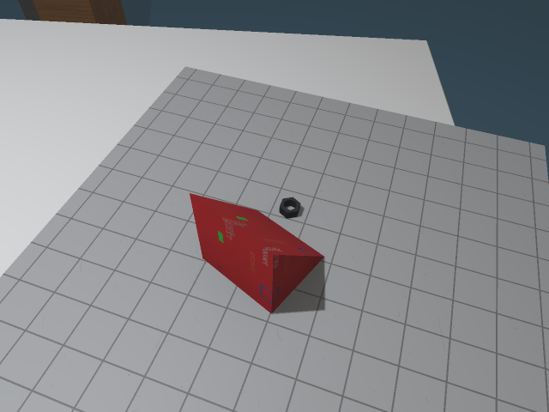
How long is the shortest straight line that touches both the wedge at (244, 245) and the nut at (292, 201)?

About 0.9 cm

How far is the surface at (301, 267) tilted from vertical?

About 0°

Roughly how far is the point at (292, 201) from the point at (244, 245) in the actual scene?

About 10.9 cm

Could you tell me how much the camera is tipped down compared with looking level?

About 50°

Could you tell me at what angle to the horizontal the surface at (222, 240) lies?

About 90°

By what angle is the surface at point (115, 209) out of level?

About 0°

